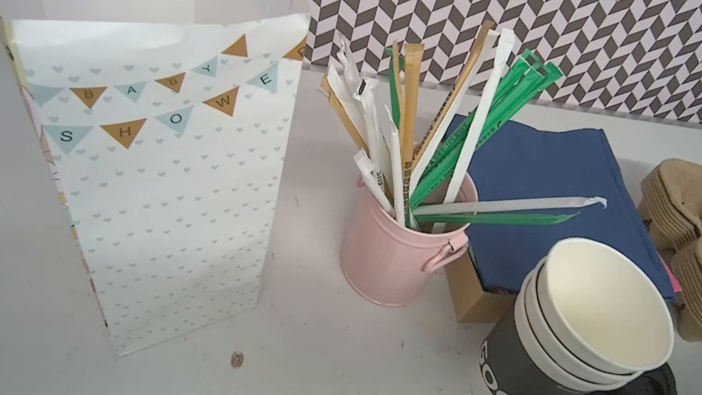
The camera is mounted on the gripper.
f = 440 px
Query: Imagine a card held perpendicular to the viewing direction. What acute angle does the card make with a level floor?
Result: about 40°
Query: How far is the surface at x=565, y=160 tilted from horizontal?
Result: about 14°
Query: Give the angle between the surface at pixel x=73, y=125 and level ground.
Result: about 89°
